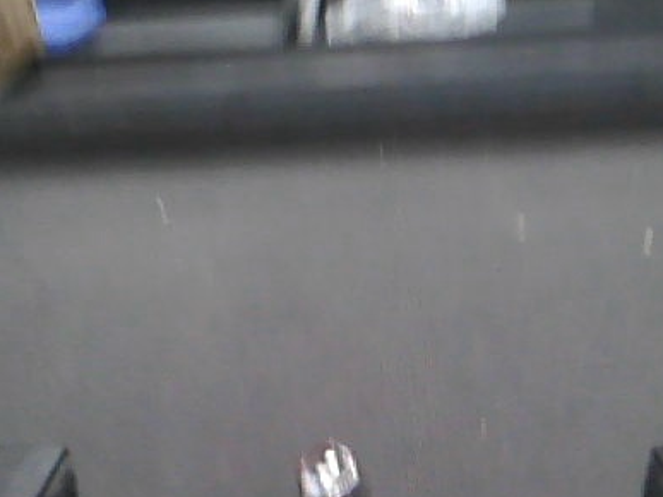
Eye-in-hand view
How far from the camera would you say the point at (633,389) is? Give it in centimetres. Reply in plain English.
The distance from the camera to the point at (633,389) is 49 centimetres.
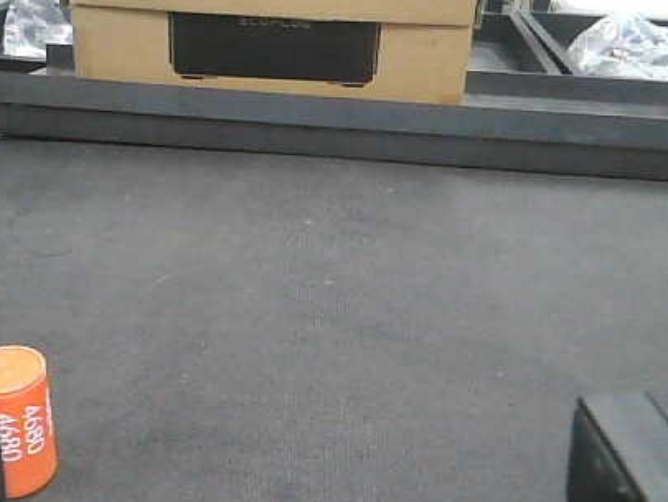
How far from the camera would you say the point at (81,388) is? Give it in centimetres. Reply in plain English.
The distance from the camera to the point at (81,388) is 55 centimetres.
